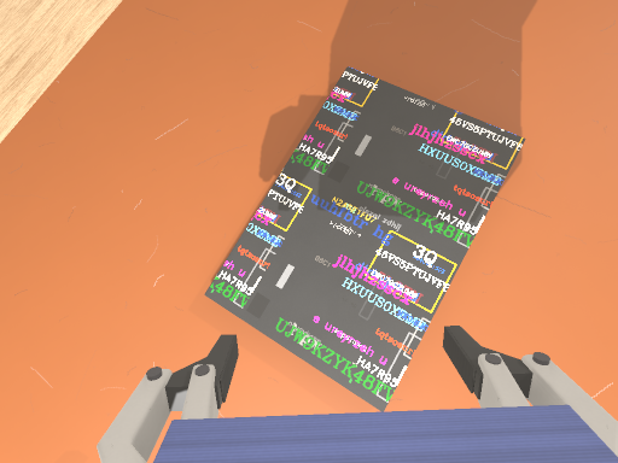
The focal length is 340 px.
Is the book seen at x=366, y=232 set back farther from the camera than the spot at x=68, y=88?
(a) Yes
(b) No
b
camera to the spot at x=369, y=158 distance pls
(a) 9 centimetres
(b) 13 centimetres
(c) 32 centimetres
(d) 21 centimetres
d
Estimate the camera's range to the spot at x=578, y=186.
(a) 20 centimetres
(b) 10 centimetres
a
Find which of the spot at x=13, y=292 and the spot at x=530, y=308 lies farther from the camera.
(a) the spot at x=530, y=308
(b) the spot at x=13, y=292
b
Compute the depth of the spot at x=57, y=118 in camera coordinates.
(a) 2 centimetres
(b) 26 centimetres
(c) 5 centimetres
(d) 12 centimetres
b
